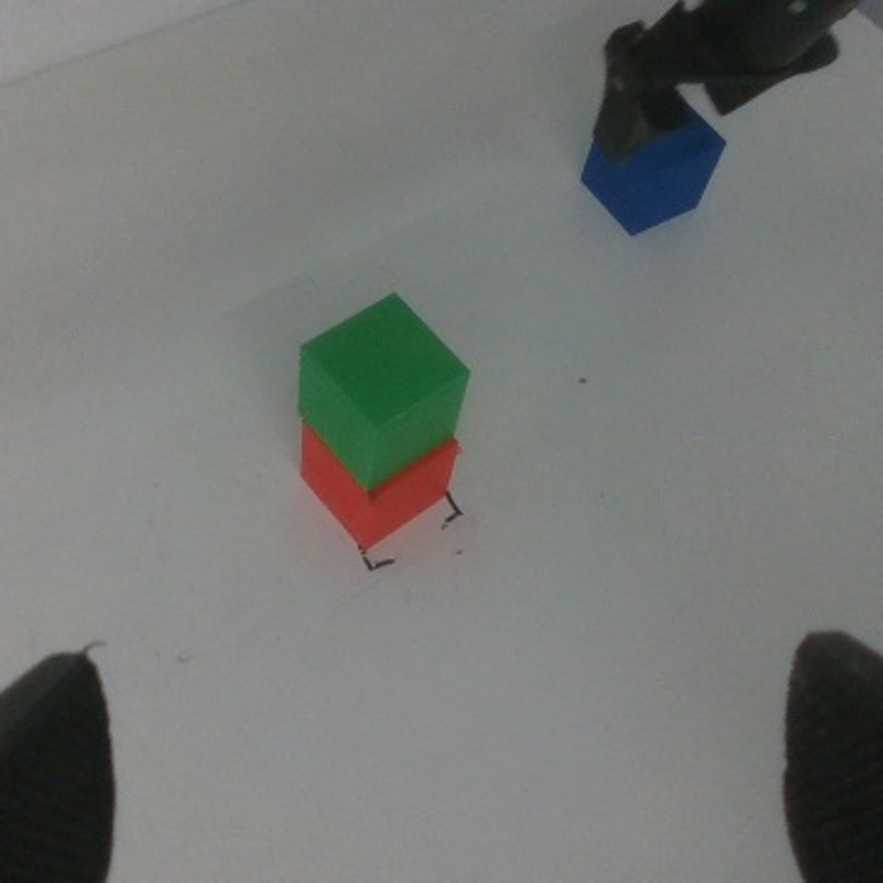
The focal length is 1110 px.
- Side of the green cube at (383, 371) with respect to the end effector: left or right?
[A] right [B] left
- [B]
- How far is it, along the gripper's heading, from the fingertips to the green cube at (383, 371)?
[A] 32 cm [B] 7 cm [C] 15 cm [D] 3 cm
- [A]
